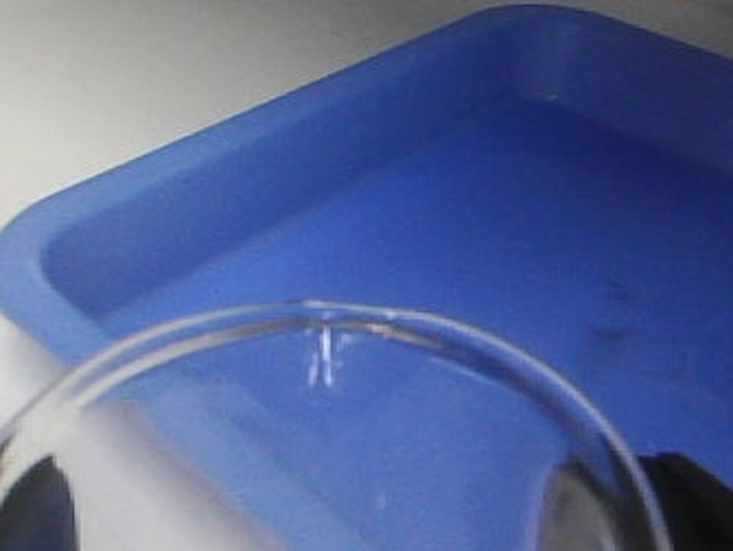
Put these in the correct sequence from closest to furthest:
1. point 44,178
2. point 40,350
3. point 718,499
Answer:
point 718,499
point 40,350
point 44,178

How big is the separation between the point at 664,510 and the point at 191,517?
147 mm

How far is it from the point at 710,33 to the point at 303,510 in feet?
1.263

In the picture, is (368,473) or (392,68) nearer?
(368,473)

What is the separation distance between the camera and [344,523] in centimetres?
15.4

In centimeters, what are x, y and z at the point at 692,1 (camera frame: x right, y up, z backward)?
(15.8, 13.4, -53.3)

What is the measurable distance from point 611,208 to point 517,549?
0.262 m

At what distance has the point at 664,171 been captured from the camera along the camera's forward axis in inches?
15.42

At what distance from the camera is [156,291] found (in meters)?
0.301

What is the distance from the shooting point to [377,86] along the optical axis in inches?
13.82

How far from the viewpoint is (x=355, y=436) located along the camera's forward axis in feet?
0.419

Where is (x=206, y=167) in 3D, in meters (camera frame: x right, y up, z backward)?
(-0.046, 0.031, -0.305)

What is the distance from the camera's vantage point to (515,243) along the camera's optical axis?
1.144 ft

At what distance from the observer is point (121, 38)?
0.440m

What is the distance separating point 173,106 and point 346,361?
11.37 inches

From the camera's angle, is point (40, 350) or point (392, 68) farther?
point (392, 68)

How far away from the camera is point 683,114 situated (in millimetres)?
396

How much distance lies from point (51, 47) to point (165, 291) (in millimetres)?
172

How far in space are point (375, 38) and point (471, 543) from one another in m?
0.358

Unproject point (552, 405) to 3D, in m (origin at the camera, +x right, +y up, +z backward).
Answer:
(0.019, -0.014, -0.114)

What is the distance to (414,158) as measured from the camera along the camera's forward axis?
0.374m

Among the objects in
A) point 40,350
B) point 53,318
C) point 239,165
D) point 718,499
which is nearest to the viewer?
point 718,499

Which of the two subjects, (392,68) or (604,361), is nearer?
(604,361)
